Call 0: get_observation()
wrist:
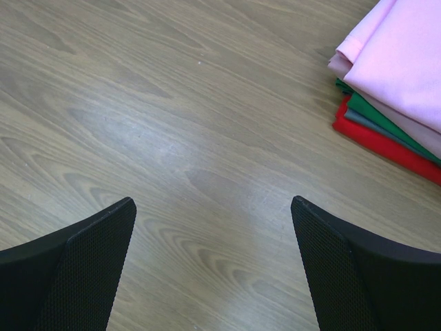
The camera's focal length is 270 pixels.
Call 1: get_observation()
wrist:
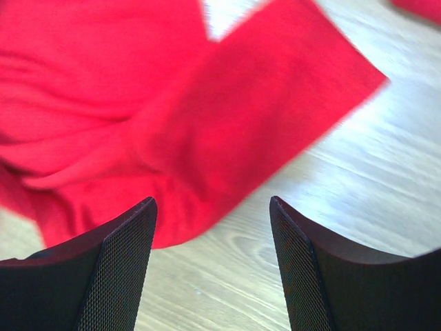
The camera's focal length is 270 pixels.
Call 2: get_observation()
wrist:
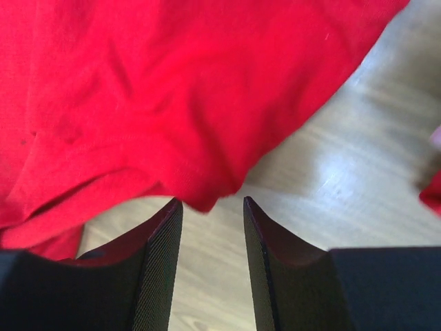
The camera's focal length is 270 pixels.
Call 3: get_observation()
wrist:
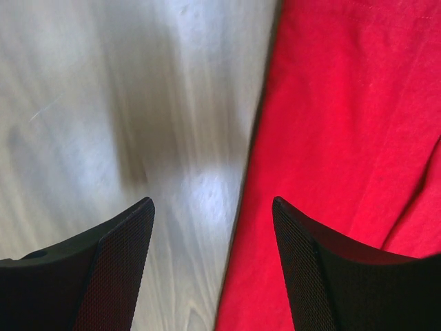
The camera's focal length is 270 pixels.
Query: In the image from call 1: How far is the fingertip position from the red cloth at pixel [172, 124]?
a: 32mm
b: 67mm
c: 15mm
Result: b: 67mm
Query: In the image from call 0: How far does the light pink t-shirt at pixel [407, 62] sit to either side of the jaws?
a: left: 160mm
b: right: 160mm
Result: b: right: 160mm
